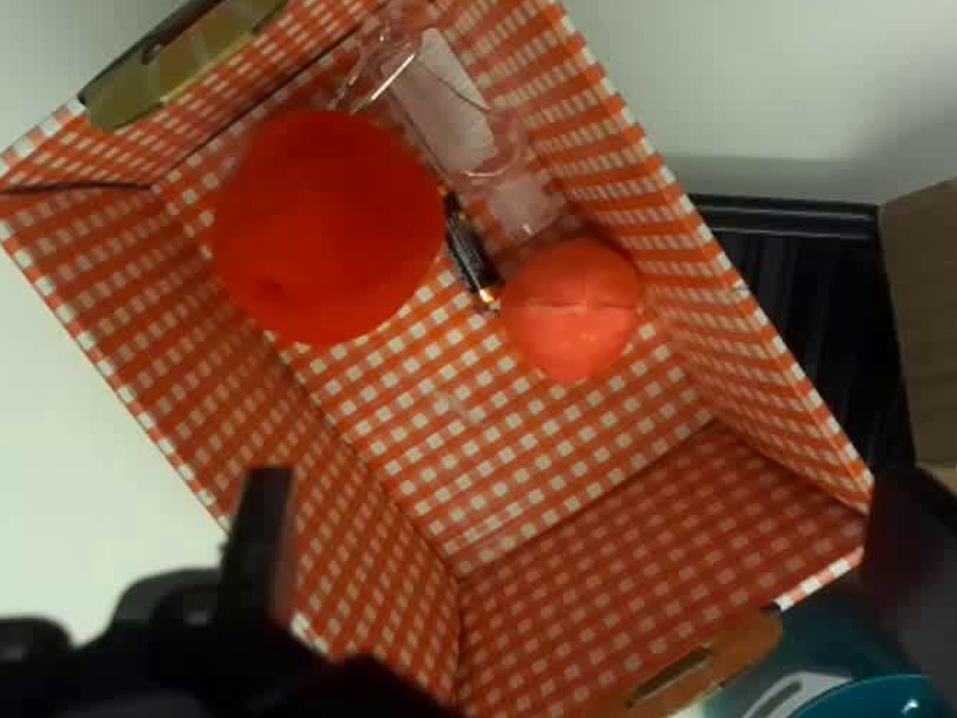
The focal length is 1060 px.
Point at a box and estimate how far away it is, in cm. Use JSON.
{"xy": [549, 525], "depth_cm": 44.3}
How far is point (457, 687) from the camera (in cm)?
40.4
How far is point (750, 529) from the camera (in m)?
0.377
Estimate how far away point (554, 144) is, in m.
0.376
